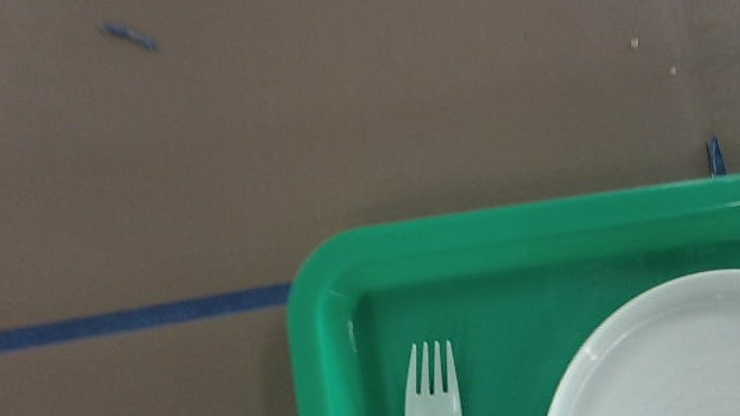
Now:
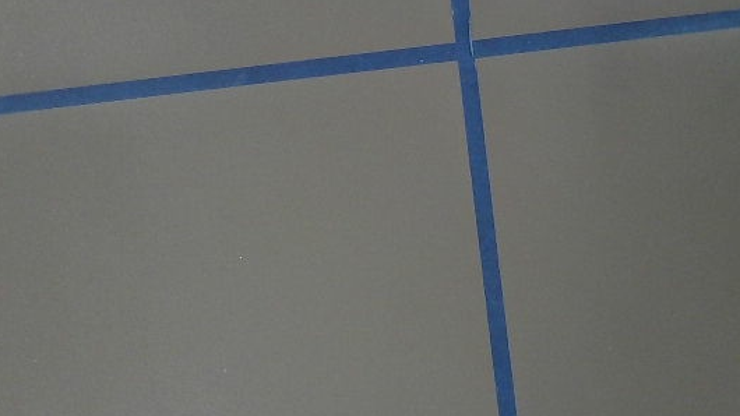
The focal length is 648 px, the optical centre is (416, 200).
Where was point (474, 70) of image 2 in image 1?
out of view
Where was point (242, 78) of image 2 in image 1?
out of view
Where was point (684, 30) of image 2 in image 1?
[150, 319]
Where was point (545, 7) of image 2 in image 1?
out of view
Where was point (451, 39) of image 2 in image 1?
out of view
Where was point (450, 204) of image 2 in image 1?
out of view
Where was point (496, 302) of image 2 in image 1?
out of view
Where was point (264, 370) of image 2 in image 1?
out of view
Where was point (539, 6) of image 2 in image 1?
out of view
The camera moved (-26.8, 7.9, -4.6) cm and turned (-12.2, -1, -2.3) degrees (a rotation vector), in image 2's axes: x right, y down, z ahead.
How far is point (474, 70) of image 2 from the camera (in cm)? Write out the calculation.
Same point in image 1: out of view, so can't triangulate
Depth by eye ≈ 36.0 cm
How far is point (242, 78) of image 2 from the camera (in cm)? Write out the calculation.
Same point in image 1: out of view, so can't triangulate
Depth by eye ≈ 36.2 cm
